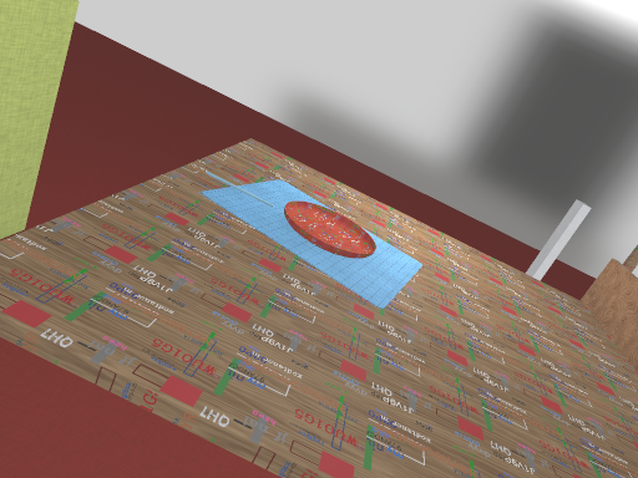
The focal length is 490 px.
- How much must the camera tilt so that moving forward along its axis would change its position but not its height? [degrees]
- 21 deg.
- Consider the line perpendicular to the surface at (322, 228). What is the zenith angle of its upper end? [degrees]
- 0 deg.
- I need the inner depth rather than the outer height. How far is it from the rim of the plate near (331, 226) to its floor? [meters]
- 0.023 m.
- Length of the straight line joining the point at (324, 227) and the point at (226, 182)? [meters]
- 0.243 m.
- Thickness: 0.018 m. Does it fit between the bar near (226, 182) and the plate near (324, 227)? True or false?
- True.
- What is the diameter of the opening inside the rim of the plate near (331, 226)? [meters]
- 0.216 m.
